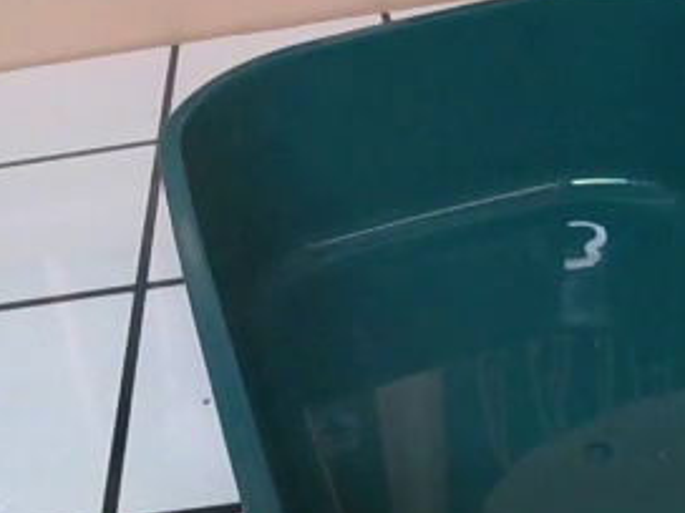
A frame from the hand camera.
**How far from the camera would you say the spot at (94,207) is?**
0.364 metres

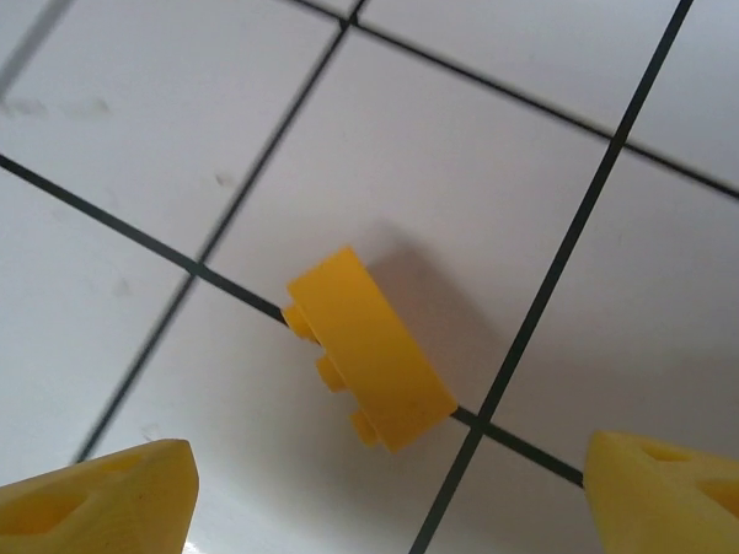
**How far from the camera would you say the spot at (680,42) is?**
0.159 metres

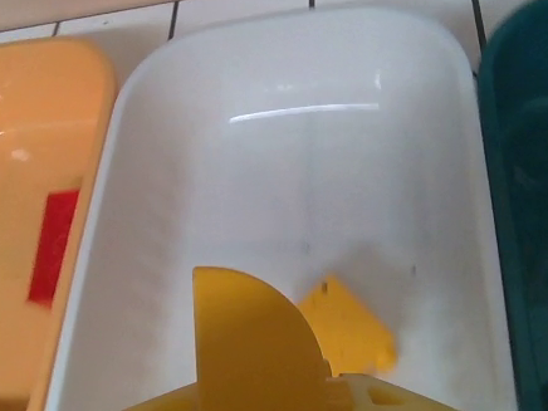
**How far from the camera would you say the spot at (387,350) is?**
0.194 metres

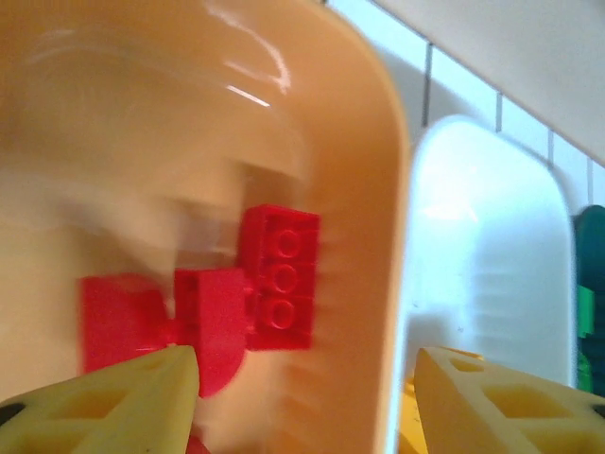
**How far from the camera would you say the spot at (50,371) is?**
0.137 metres

